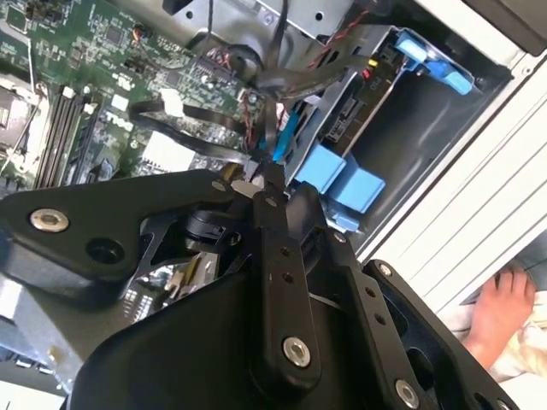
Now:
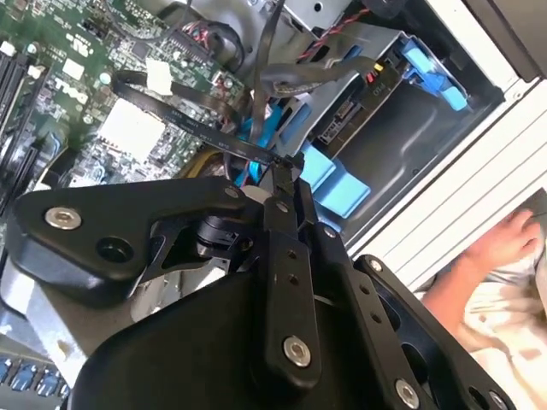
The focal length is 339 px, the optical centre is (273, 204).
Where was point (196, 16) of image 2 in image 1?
[220, 42]
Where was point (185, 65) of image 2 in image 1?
[211, 87]
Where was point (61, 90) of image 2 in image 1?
[112, 121]
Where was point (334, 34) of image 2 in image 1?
[341, 39]
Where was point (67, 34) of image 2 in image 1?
[113, 74]
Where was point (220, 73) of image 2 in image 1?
[244, 90]
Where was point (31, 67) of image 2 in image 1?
[86, 105]
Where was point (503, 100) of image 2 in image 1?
[512, 77]
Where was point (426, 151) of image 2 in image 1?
[441, 140]
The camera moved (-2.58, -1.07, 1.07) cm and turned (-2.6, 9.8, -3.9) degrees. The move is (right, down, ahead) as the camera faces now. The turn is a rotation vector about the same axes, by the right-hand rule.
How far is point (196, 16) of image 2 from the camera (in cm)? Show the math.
Match in image 1: (220, 42)
Lens distortion: small
Corrected for the turn = (220, 42) rotated by (2.6, -9.8, 3.9) degrees = (169, 10)
Parallax in x = 169 − 196 = -27 px
Pixels from centre = 169 − 273 = -104 px
Depth = (focal length × move right − pixels from centre × move ahead) / parallax = (339 × (-2.58) − (-104) × 1.07) / (-27) = (-874.62 − (-111.28)) / (-27) = -763.34 / (-27) = 28.3 cm
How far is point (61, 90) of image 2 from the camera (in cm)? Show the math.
Match in image 1: (112, 121)
Lens distortion: small
Corrected for the turn = (112, 121) rotated by (2.6, -9.8, 3.9) degrees = (39, 81)
Parallax in x = 39 − 61 = -22 px
Pixels from centre = 39 − 273 = -234 px
Depth = (focal length × move right − pixels from centre × move ahead) / parallax = (339 × (-2.58) − (-234) × 1.07) / (-22) = (-874.62 − (-250.38)) / (-22) = -624.24 / (-22) = 28.4 cm
